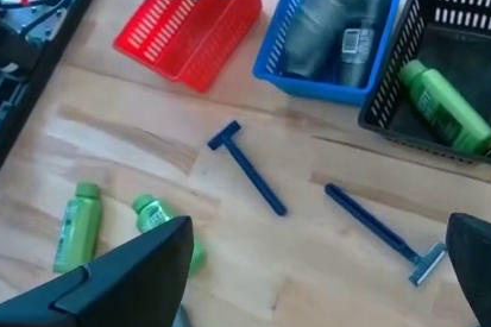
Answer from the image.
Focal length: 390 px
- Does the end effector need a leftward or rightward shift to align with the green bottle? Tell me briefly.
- To reach the green bottle, the hand has to go right.
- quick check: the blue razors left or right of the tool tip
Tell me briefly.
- Relative to the gripper, the blue razors is on the left.
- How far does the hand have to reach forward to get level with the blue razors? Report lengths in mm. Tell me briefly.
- The approach-axis offset between the TCP and the blue razors is 263 mm.
